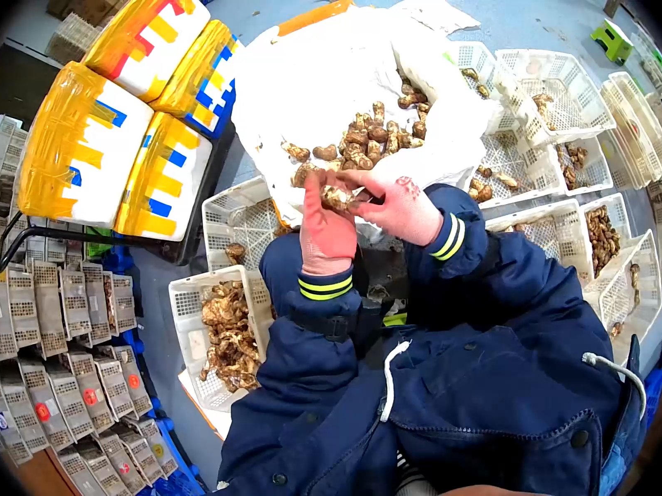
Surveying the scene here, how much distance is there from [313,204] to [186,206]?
78.5 cm

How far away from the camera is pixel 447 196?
17.06 inches

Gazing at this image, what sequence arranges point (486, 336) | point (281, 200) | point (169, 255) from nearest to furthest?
point (486, 336) → point (281, 200) → point (169, 255)

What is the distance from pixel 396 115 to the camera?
540 mm

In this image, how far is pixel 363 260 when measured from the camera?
89.1cm

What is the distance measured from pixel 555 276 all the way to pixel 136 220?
3.391ft

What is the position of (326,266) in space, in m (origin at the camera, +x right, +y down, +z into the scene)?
(-0.006, 0.023, 0.314)

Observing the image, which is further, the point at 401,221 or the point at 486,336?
the point at 401,221

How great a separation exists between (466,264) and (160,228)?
3.041 feet

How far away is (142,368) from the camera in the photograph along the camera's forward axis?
1119 millimetres

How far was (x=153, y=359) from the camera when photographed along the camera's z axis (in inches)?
44.51

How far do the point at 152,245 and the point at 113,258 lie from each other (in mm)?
666

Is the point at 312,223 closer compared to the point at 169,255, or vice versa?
the point at 312,223

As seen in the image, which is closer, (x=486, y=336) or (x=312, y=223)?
(x=486, y=336)

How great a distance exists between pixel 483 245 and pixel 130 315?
1.451 meters

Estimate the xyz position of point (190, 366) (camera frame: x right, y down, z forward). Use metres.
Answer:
(-0.483, 0.411, 0.714)

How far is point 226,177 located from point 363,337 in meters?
1.019

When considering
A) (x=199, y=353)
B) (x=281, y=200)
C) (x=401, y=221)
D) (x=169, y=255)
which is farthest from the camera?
(x=169, y=255)

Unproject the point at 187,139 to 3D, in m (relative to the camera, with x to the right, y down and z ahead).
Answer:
(-0.527, -0.402, 0.770)

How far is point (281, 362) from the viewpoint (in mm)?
297

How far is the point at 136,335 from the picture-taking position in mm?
1162

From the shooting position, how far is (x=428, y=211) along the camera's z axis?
0.291m

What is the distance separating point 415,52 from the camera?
44.0 centimetres
